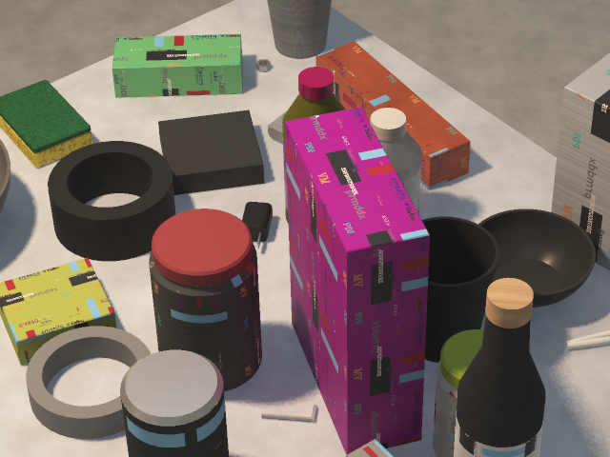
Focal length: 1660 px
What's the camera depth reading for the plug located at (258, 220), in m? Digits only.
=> 1.45
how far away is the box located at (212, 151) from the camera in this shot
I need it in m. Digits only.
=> 1.52
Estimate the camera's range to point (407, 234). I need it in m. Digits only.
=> 1.14
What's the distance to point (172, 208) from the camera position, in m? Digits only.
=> 1.47
